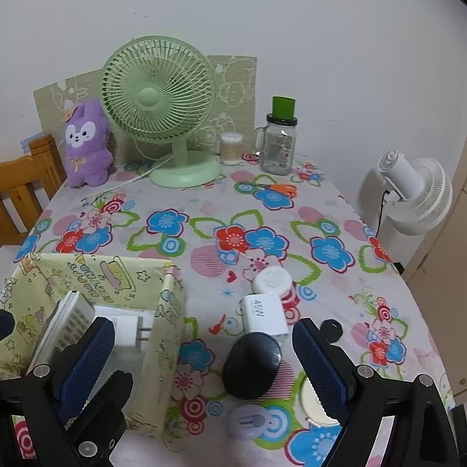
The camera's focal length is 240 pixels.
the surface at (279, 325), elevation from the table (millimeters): 25
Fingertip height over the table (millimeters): 147
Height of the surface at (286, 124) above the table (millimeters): 132
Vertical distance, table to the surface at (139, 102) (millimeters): 203
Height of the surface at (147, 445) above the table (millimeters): 0
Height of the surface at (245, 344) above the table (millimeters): 32
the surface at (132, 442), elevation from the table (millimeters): 0
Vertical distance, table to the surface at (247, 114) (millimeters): 116
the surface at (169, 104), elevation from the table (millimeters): 192
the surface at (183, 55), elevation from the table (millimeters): 280
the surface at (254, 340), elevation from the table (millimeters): 35
